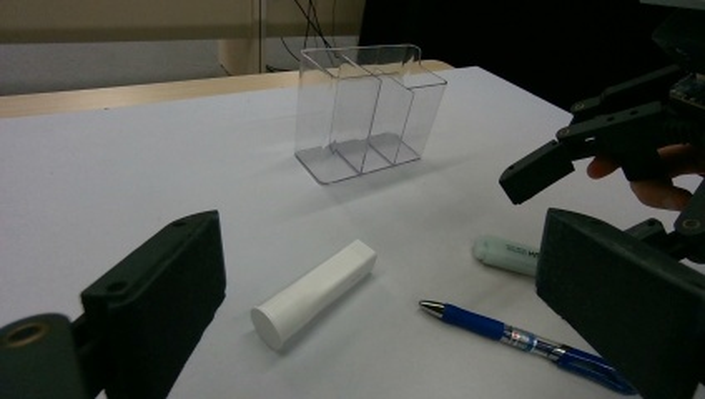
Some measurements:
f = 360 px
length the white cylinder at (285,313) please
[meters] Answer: 0.089m
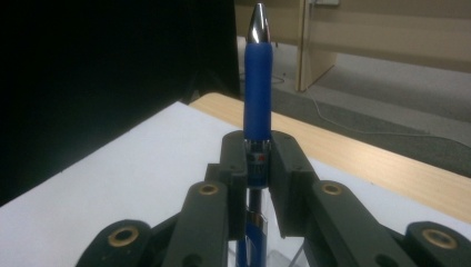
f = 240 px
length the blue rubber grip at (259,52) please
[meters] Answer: 0.033m
